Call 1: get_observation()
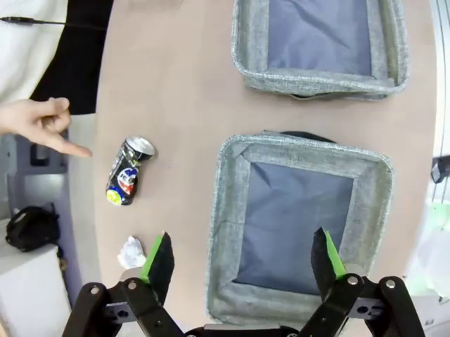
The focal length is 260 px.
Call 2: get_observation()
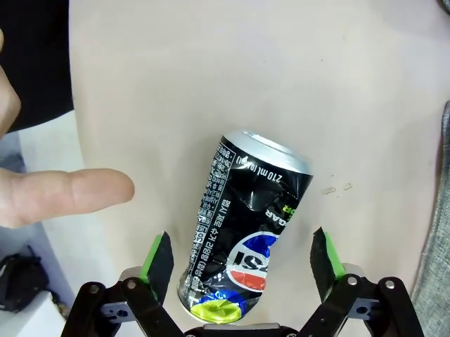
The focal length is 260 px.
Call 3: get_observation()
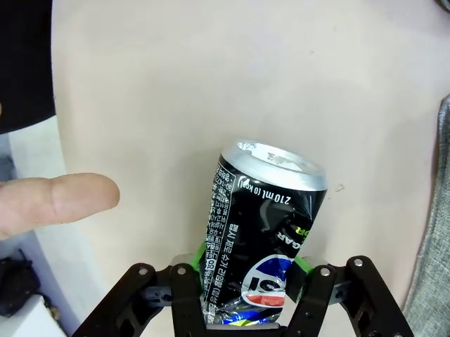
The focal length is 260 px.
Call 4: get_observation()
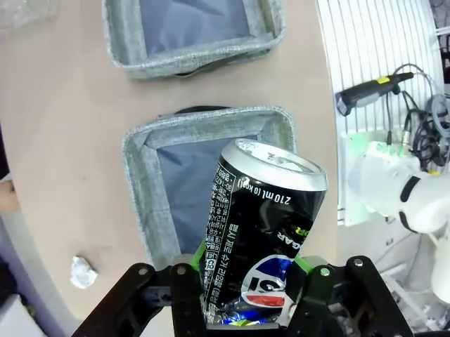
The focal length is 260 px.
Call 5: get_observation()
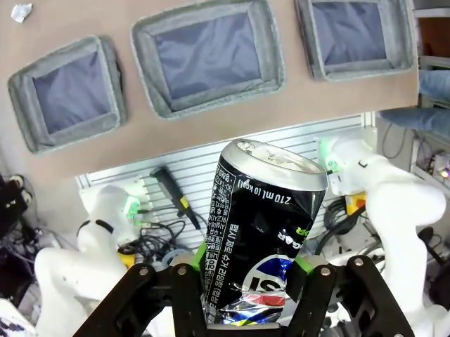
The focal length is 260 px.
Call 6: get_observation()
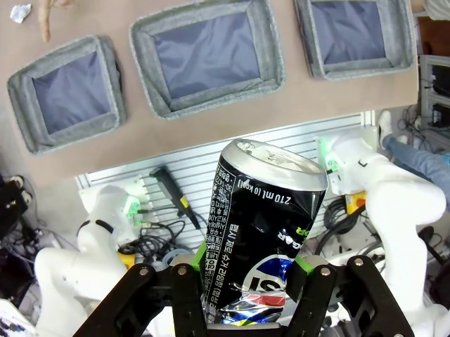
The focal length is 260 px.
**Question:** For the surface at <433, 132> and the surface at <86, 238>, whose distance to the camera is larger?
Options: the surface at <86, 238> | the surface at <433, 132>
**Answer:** the surface at <433, 132>

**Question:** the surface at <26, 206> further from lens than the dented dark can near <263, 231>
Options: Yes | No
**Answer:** Yes

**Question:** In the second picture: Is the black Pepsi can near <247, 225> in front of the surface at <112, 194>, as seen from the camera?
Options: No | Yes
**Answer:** No

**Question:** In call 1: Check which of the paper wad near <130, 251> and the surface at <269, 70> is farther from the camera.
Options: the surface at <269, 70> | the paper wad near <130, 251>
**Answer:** the paper wad near <130, 251>

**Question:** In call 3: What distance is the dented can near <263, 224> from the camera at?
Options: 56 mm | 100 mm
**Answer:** 100 mm

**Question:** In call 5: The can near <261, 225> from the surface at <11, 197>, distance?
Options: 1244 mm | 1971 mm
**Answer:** 1971 mm

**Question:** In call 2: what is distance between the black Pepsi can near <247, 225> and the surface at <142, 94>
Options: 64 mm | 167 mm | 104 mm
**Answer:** 104 mm

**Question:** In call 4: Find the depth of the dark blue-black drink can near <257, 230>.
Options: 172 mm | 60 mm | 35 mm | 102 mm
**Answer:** 102 mm

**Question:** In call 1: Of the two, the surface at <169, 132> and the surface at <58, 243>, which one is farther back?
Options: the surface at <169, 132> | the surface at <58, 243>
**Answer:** the surface at <58, 243>

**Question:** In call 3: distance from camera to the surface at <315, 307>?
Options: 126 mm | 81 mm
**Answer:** 81 mm

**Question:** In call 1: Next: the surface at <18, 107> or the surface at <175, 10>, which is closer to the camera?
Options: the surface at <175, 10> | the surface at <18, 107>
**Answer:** the surface at <18, 107>

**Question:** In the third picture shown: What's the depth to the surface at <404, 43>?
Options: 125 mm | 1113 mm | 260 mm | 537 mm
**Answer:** 125 mm

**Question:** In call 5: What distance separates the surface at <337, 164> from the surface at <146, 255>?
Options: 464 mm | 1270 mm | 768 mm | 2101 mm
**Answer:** 768 mm

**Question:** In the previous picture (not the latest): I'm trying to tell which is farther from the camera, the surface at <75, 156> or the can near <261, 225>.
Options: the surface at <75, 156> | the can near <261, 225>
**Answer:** the surface at <75, 156>

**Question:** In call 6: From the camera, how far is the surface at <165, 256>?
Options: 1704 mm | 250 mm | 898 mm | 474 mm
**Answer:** 898 mm

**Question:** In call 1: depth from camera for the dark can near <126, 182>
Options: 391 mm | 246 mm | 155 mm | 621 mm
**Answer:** 391 mm

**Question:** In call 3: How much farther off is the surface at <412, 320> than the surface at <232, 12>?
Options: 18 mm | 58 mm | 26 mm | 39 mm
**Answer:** 39 mm

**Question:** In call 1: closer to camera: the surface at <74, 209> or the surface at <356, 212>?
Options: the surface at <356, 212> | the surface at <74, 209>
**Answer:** the surface at <356, 212>

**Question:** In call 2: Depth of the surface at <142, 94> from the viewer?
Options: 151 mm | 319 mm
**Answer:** 151 mm

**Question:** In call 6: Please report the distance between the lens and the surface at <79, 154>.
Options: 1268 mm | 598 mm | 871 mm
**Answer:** 598 mm

